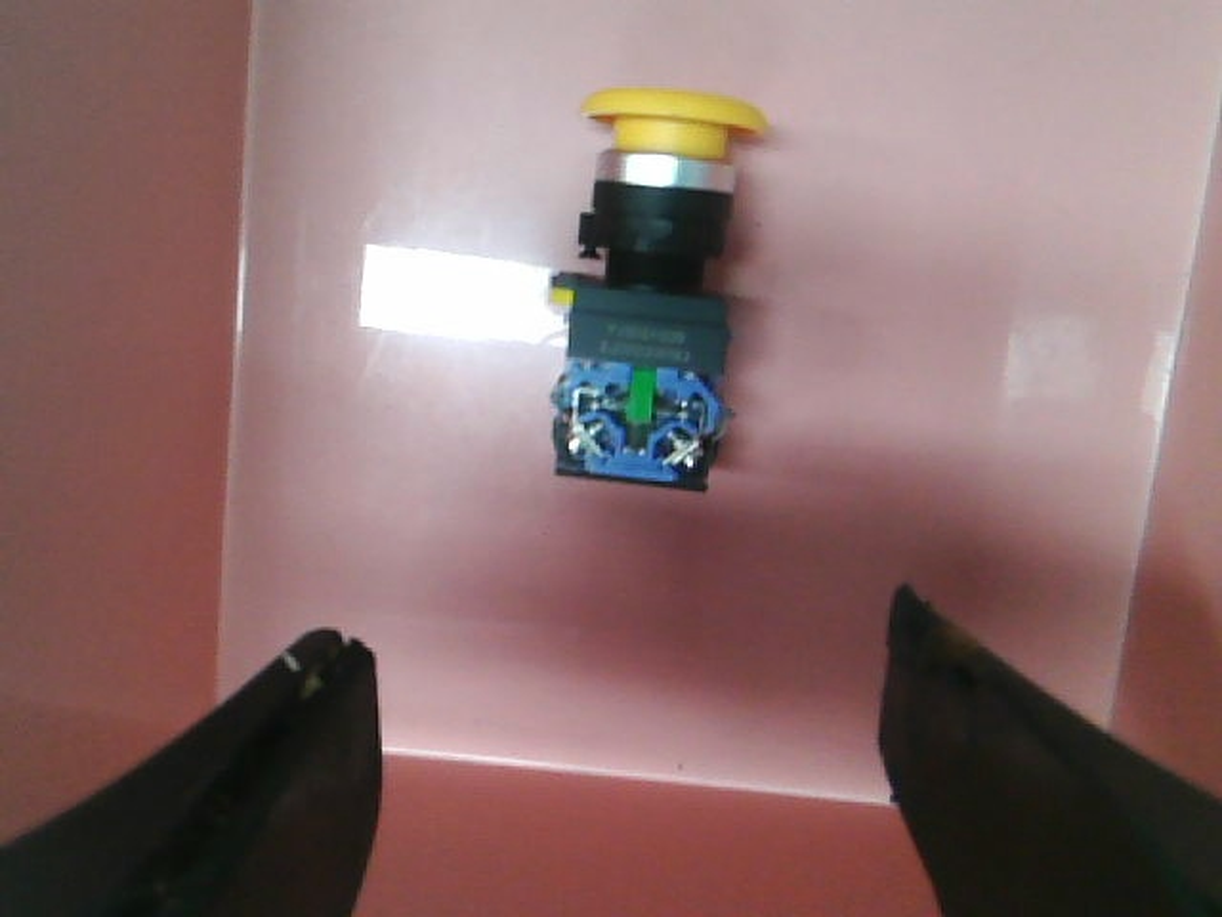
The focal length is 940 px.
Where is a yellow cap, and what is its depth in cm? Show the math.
Position in the image: (676, 123)
Opposite edges: (584, 114), (763, 131)
Apparent size = sqrt((763 - 584)^2 + (131 - 114)^2) = 180 px
Real size: about 3.6 cm
Depth = focal length * real size / apparent size = 940 * 3.6 / 180 = 18.8 cm
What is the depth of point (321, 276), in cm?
21.9
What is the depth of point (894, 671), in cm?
11.1
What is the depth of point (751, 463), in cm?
22.4
